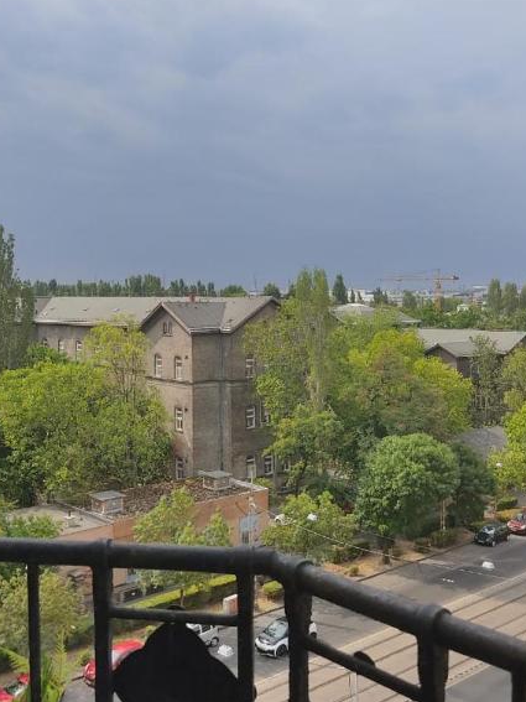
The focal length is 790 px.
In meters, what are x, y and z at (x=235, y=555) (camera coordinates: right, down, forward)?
(-0.09, 0.63, 2.47)

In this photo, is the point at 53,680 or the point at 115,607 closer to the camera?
the point at 115,607

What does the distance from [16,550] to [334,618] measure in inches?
858

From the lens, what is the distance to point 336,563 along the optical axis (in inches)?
996

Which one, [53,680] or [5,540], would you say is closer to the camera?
[5,540]

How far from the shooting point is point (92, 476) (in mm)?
25984

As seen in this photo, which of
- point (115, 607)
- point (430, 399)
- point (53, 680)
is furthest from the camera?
point (430, 399)

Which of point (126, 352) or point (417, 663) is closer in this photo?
point (417, 663)

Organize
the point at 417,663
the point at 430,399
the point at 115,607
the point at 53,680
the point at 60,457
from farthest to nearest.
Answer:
the point at 430,399, the point at 60,457, the point at 53,680, the point at 115,607, the point at 417,663

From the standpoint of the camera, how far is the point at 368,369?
31.2 metres

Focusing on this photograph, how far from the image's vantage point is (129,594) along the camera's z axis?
71.1 ft

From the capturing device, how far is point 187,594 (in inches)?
813

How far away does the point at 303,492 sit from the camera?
27.2 meters

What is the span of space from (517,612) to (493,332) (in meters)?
29.8

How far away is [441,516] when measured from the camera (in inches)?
1134

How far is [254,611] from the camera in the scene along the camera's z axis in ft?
7.79

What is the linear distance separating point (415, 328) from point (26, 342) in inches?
911

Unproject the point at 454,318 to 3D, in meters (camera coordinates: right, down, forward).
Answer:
(18.50, -3.13, 78.38)

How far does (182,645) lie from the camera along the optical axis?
2.55 meters

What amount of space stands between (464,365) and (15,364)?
24.3m

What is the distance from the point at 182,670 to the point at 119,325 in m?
28.8

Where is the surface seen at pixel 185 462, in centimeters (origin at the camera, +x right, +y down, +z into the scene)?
(-308, 438, 3115)

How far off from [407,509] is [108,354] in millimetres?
11631
